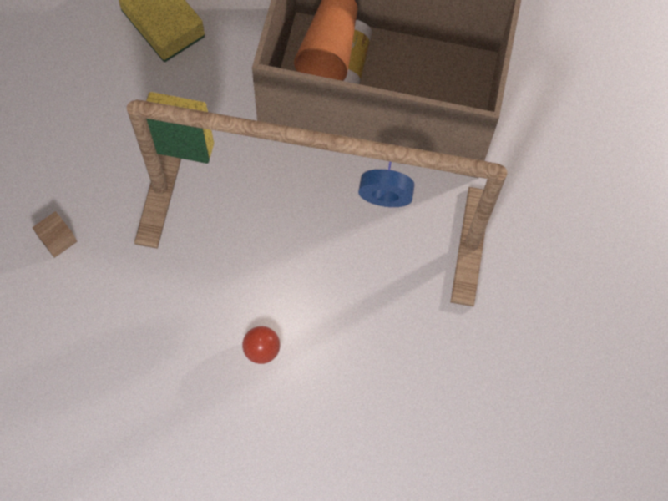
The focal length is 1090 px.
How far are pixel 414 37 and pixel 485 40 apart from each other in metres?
0.099

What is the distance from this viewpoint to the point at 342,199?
1428 mm

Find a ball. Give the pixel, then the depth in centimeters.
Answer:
(260, 345), 130.8 centimeters

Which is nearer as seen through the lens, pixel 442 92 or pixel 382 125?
pixel 382 125

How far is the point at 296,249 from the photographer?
1.402 meters

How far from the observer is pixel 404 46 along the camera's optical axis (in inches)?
59.40

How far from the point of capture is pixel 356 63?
144.6 centimetres

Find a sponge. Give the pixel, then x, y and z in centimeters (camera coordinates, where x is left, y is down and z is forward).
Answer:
[180, 134], at (17.6, -13.3, 125.5)

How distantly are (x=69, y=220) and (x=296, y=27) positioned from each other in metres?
0.411

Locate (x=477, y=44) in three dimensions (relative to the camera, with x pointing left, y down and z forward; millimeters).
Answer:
(-197, -283, 1501)

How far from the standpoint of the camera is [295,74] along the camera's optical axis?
4.263ft

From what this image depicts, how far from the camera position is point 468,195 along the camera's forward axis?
4.664ft

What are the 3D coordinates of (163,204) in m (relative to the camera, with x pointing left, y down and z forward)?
(0.221, -0.060, 1.408)

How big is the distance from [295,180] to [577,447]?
0.493 meters

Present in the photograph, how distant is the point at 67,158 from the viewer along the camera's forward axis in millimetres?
1442

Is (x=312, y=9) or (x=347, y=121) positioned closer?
(x=347, y=121)

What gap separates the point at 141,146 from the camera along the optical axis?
128.5 centimetres

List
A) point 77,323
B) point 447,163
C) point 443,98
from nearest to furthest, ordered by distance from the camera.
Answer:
point 447,163
point 77,323
point 443,98

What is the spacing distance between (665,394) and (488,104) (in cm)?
43.7
